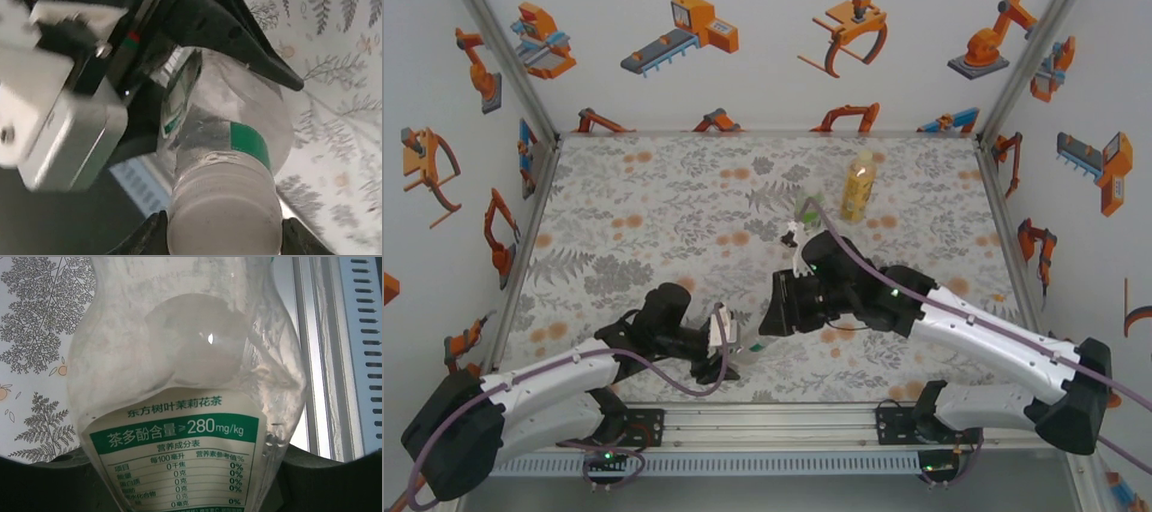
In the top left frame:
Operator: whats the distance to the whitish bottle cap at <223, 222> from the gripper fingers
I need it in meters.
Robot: 0.014 meters
